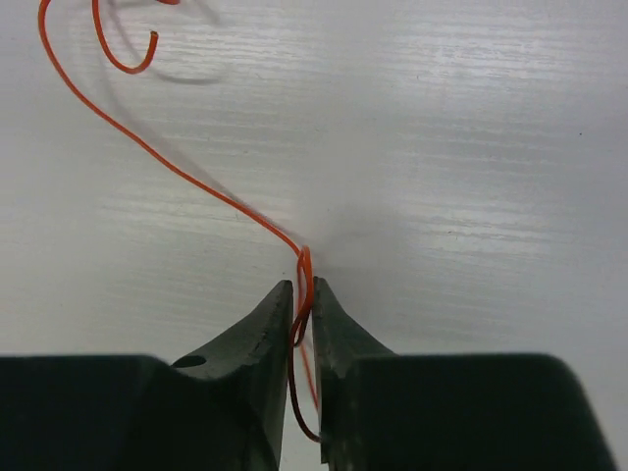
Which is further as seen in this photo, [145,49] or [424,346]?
[424,346]

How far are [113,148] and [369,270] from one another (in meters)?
0.11

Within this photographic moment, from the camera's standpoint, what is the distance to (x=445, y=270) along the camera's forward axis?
0.16 m

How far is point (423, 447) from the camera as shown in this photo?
0.03 metres

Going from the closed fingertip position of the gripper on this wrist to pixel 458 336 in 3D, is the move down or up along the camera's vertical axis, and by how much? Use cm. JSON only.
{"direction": "down", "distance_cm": 2.3}

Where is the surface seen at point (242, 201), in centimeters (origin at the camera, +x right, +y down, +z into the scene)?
(-2.9, -1.4, 15.4)

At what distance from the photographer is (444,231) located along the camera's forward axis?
0.494 feet

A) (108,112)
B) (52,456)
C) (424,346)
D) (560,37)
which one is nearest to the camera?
(52,456)

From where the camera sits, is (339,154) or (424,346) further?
(424,346)

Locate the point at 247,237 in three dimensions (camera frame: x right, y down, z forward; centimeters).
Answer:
(-2.8, 0.0, 15.9)

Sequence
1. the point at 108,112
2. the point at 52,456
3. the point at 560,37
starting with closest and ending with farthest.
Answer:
the point at 52,456 < the point at 560,37 < the point at 108,112

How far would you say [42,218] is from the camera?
0.17 m

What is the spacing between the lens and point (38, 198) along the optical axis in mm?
162

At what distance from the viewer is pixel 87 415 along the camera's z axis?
31 mm

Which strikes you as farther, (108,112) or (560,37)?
(108,112)

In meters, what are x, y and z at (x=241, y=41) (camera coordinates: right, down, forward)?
(-0.026, -0.069, 0.134)

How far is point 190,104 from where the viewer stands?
14.3cm

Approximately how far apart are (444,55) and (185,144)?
3.88 inches

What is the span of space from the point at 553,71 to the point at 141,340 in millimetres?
200

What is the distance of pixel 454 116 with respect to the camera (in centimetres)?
13.6

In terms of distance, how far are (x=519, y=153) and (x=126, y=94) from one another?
0.481 feet

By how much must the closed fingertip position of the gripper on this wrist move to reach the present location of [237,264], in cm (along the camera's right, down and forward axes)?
(-2.8, -0.8, 1.4)

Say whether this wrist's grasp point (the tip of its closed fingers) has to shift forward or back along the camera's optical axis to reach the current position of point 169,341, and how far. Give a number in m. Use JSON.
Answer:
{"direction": "forward", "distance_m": 0.031}

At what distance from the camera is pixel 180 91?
142 millimetres

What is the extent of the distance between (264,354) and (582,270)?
136 millimetres

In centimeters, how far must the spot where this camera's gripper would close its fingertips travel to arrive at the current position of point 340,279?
2.0

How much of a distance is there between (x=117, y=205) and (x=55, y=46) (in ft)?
0.20
